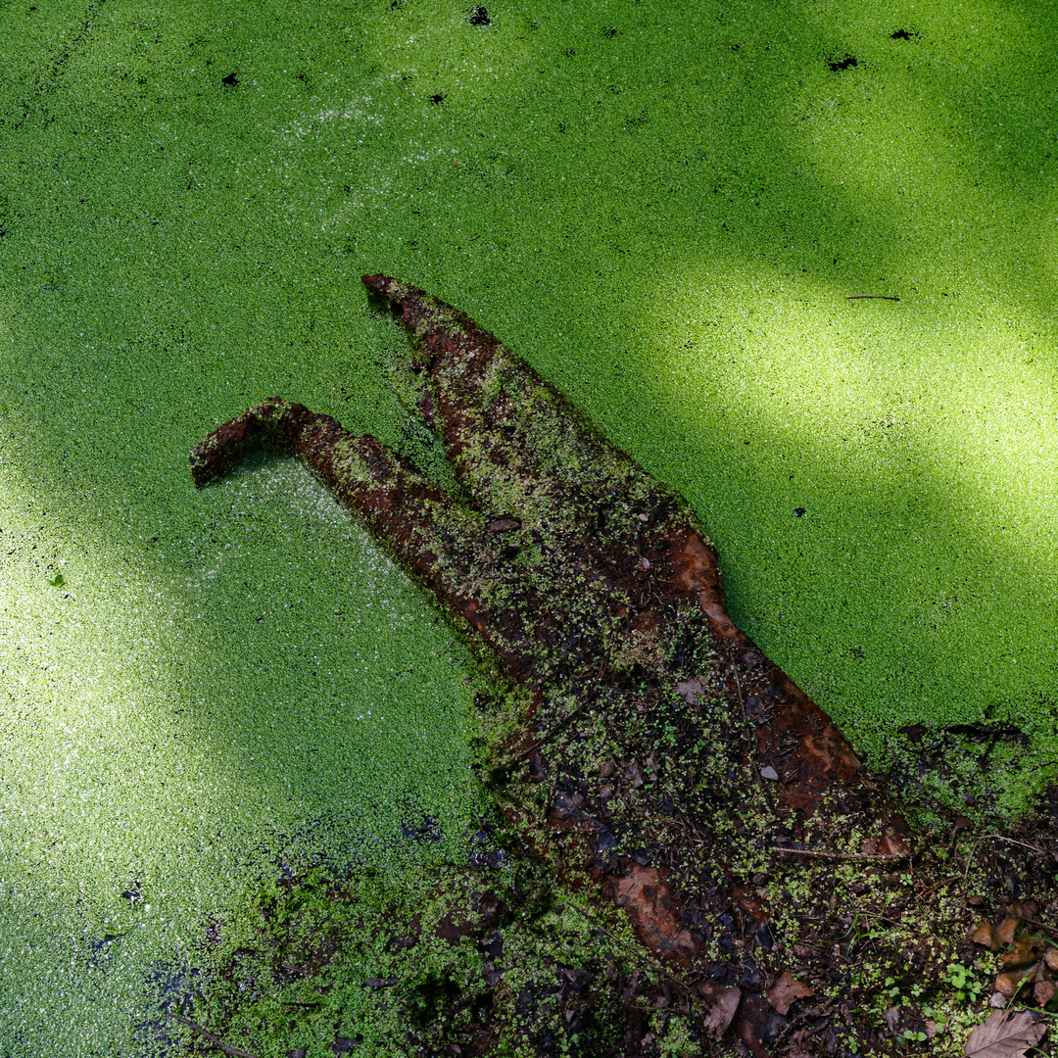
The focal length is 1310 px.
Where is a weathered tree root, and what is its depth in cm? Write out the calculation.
Pixel: (598, 650)
Endpoints: (365, 280), (778, 974)
Span in the image = √((778 − 365)² + (974 − 280)²) = 808 px
True span ≈ 75.3 cm
Depth = focal length × true span / span in the image = 1310 × 75.3 / 808 = 122.1 cm
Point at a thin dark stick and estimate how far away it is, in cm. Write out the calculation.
Pixel: (844, 855)
Endpoints: (769, 849), (910, 858)
Span in the image = √((910 − 769)² + (858 − 849)²) = 141 px
True span ≈ 12.0 cm
Depth = focal length × true span / span in the image = 1310 × 12.0 / 141 = 111.5 cm
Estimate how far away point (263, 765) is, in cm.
121.4
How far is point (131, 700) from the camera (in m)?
1.25
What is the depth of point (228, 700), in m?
1.25
